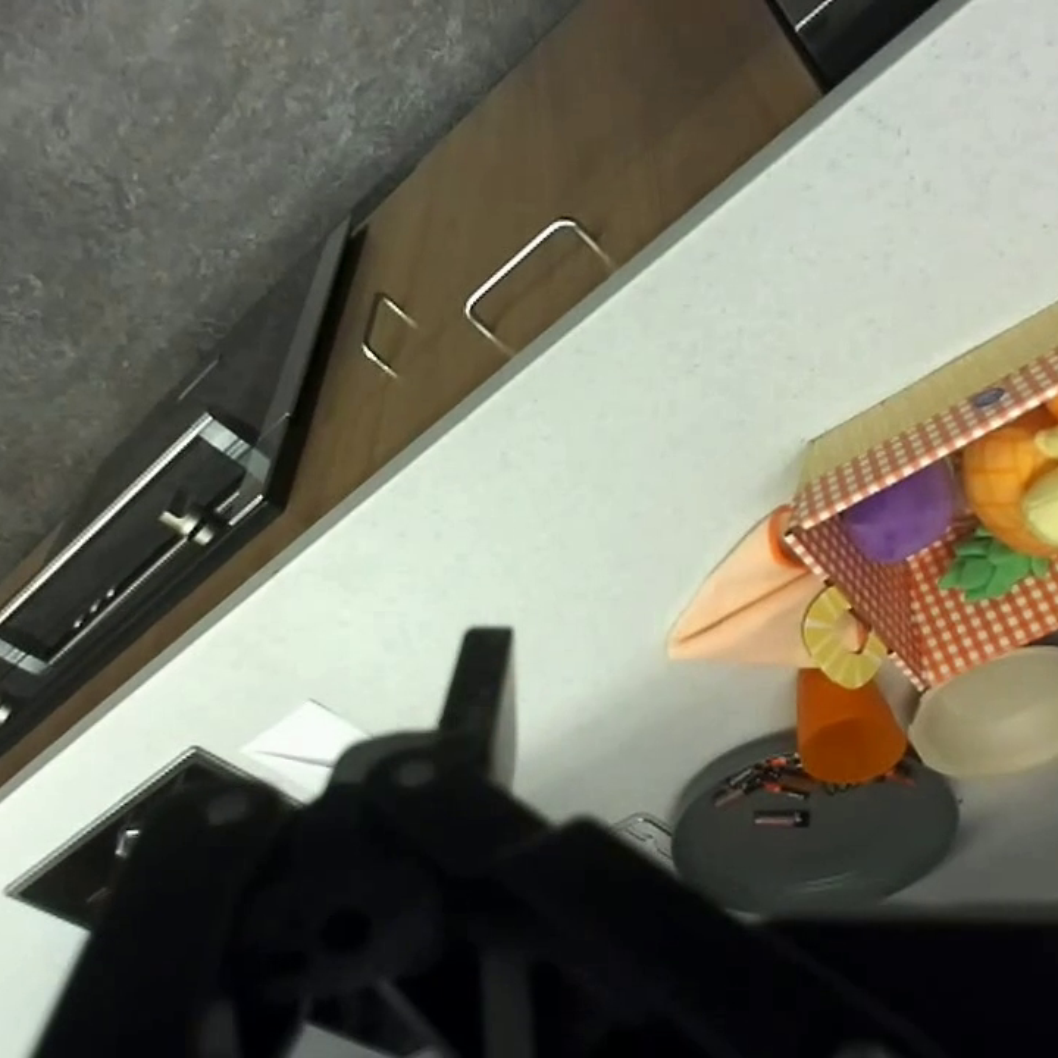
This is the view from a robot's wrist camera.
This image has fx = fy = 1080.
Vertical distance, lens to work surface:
60.0 cm
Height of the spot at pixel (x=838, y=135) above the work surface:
0.0 cm
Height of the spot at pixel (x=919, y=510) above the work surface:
6.6 cm
